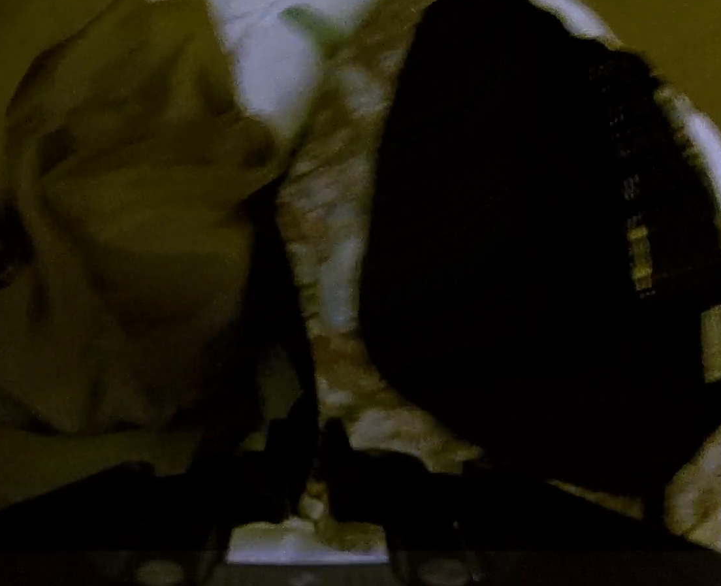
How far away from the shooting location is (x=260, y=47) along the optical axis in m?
0.290

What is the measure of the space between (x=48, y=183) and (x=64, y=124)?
0.044m

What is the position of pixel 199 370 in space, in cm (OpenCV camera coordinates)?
(-7.0, 3.4, 20.0)

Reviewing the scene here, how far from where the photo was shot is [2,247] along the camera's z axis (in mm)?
156

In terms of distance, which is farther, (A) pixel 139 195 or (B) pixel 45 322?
(A) pixel 139 195

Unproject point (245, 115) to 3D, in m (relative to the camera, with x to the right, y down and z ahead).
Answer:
(-0.059, -0.096, 0.243)

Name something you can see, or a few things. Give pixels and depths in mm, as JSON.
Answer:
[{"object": "crumpled olive-green T-shirt", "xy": [59, 222], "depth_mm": 166}]

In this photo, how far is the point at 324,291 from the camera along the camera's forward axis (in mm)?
252

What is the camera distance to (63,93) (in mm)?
183

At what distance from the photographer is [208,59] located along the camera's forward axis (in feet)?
0.795

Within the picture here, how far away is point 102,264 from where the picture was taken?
181mm

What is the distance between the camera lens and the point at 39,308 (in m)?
0.152

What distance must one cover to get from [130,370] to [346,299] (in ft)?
0.389

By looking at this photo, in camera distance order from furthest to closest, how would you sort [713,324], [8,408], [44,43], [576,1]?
[576,1]
[713,324]
[44,43]
[8,408]

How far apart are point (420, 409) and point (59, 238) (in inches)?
7.91

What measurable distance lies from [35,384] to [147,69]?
7.30 inches

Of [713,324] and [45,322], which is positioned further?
[713,324]

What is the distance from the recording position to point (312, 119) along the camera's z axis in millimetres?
264
